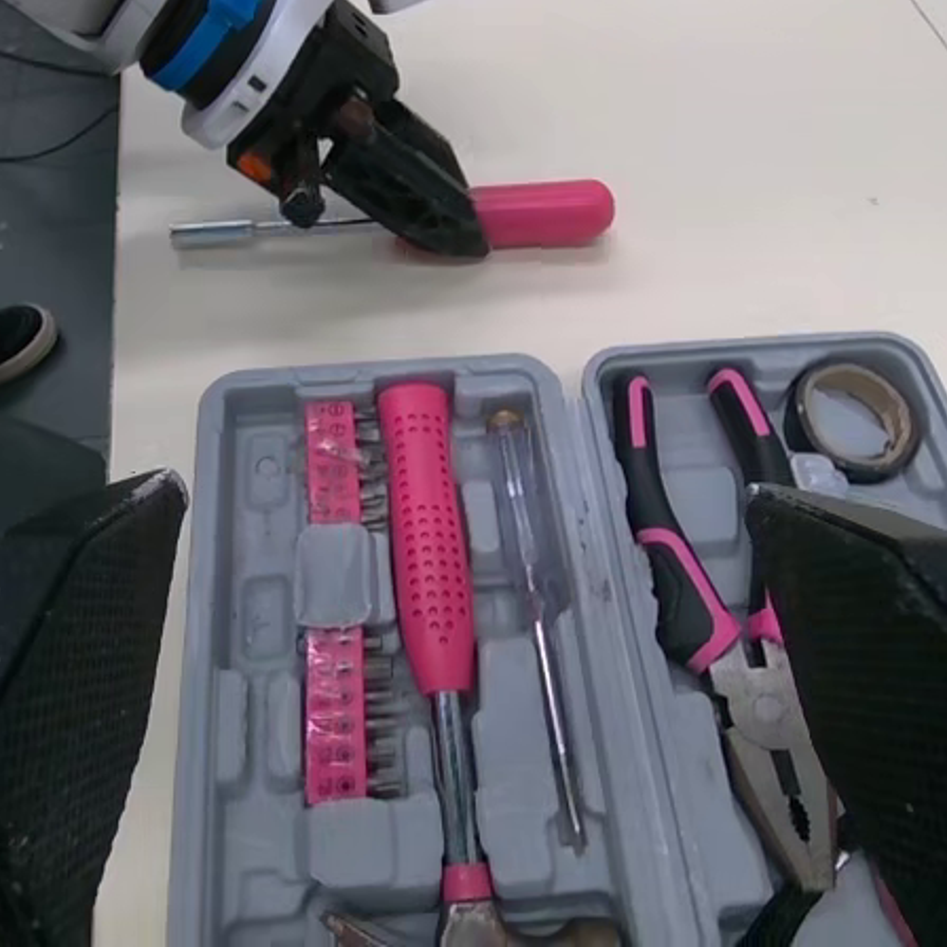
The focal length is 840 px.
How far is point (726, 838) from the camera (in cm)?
21.4
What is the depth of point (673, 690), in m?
0.233
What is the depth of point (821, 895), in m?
0.207
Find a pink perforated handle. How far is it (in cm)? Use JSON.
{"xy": [432, 571], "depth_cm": 24.4}
